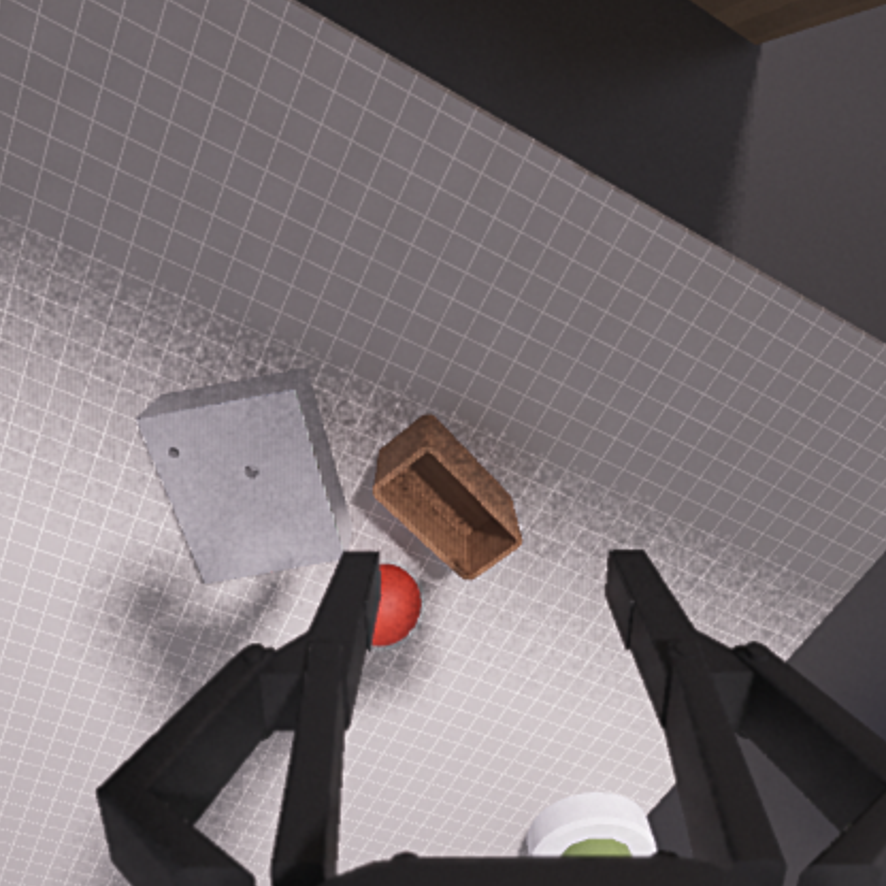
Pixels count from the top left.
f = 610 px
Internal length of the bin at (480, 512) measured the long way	3 in
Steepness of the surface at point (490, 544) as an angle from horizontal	90°
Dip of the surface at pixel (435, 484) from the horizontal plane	0°
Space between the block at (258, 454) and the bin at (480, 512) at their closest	1 in
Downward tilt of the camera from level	63°
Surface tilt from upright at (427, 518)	1°
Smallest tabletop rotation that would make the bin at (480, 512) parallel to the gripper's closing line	50°
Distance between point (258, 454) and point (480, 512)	5 in
